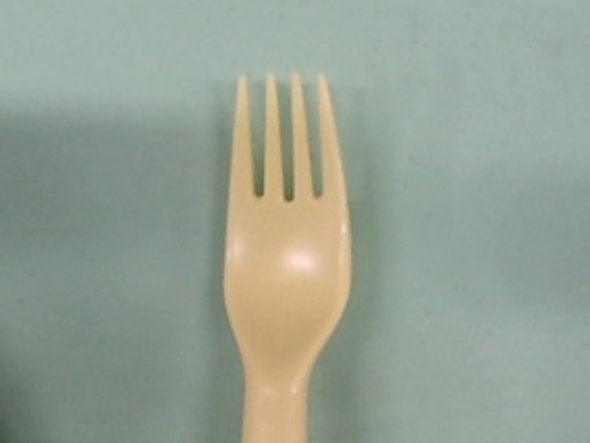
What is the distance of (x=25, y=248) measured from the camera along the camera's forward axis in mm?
173

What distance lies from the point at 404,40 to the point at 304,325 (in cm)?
6.3

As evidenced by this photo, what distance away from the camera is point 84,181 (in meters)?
0.171

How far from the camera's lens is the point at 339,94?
16.8 cm

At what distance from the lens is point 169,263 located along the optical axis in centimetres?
17.2

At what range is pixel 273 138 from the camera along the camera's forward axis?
0.532ft

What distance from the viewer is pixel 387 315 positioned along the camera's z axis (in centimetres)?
17.1

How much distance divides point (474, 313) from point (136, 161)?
0.078 m

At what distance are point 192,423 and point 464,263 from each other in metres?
0.068

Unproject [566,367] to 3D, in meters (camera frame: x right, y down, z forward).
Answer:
(0.058, 0.031, 0.170)

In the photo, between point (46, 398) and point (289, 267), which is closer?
point (289, 267)

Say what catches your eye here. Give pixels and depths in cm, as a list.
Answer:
- pale yellow fork (285,265): 15.3 cm

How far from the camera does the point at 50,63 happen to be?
0.557 feet

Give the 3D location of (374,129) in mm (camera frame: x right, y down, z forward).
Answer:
(17, -19, 168)

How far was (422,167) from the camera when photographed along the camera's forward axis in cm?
16.8

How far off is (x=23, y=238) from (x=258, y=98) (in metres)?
0.058
